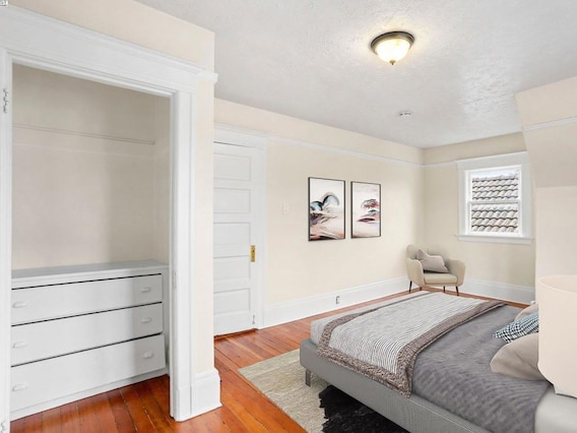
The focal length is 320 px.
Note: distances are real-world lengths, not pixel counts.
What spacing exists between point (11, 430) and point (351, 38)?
3.47 m

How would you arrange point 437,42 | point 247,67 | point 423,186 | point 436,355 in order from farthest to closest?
1. point 423,186
2. point 247,67
3. point 437,42
4. point 436,355

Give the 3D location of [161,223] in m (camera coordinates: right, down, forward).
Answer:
(-1.21, 0.06, 3.08)

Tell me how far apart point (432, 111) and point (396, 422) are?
3.43 m

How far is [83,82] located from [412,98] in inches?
128

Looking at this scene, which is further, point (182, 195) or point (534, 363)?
point (182, 195)

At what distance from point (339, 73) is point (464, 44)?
3.33 feet

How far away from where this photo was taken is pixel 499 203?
16.9 feet

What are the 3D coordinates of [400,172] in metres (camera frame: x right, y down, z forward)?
(2.02, -0.79, 5.71)

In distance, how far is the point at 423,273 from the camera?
497cm

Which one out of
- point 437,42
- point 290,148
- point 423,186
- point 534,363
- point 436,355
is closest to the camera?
point 534,363

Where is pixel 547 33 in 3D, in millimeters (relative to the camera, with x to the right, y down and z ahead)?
(1823, -1292, 2228)

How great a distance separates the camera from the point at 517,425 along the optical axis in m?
1.42

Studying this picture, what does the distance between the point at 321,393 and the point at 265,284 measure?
172 centimetres

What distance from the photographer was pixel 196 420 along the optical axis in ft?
7.05

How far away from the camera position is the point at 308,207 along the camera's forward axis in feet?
14.4

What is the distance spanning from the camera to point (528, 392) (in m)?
1.49

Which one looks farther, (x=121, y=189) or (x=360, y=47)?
(x=121, y=189)

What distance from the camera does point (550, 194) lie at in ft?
12.6

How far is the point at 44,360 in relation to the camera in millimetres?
2267

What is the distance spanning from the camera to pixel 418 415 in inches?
69.1

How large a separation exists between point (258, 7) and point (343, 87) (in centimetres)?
144

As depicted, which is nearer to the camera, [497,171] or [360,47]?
[360,47]
